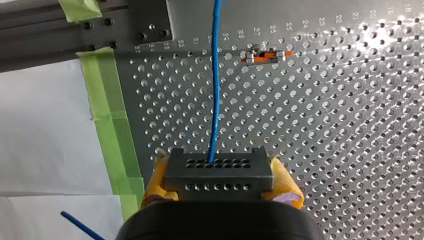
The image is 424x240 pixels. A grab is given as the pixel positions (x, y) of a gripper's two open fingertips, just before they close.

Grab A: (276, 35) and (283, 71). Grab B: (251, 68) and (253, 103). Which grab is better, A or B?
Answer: A

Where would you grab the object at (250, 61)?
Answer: [[265, 37], [265, 75]]

